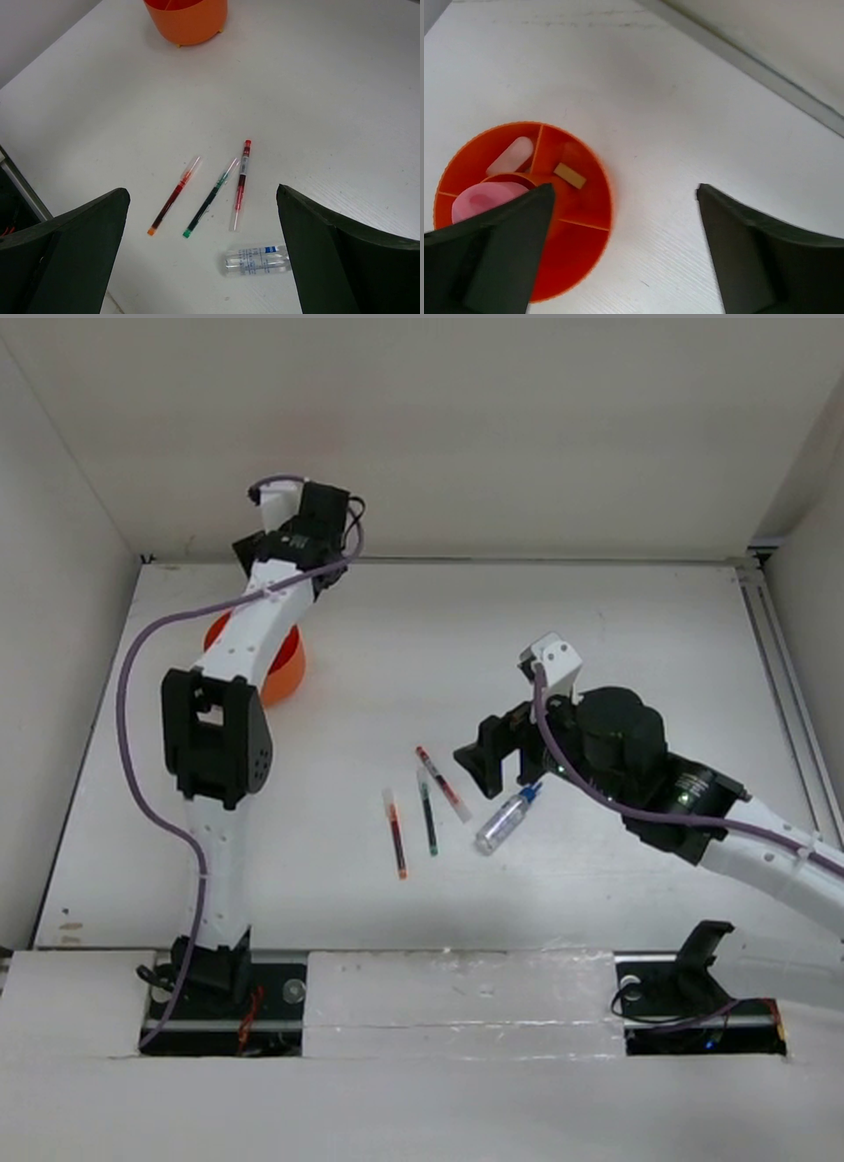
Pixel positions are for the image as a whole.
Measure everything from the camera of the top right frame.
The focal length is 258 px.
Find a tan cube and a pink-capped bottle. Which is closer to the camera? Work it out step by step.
Tan cube: pixel (570, 175), depth ~ 24.8 cm
Pink-capped bottle: pixel (486, 196), depth ~ 15.4 cm
Comparison: 15.4 < 24.8
Answer: pink-capped bottle
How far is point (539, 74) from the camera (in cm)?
31.1
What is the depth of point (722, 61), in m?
0.308
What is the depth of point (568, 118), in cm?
30.7
